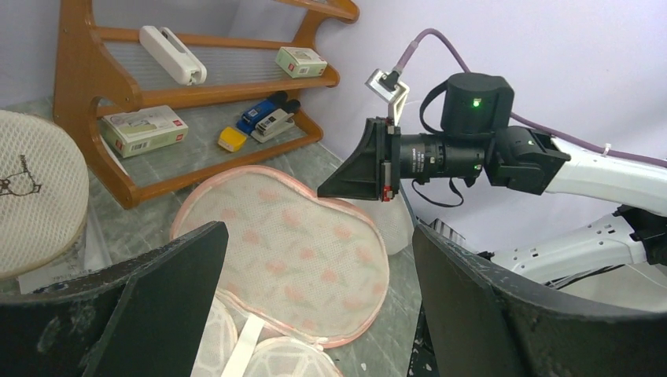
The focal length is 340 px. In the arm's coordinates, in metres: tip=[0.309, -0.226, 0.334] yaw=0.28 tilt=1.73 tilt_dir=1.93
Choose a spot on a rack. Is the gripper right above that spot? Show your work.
Rack: pixel (112, 80)
Where the gripper would land: below the image
Offset right in the image ~ -0.199 m
Offset up in the image ~ 0.274 m
Image right, in the arm's axes = (cos(yaw), sin(yaw)) = (cos(0.28), sin(0.28)) = (0.961, 0.276)
Image up, in the arm's axes = (-sin(yaw), cos(yaw)) = (-0.276, 0.961)
Move = offset right * image right + offset up * image up = -0.199 * (0.961, 0.276) + 0.274 * (-0.276, 0.961) = (-0.267, 0.208) m
Target = tip + move = (0.309, -0.226) + (-0.267, 0.208) = (0.042, -0.018) m
Distance to move = sqrt((-0.267)**2 + 0.208**2) = 0.338 m
Lined up (within 0.02 m)? 0.338 >= 0.02, so no
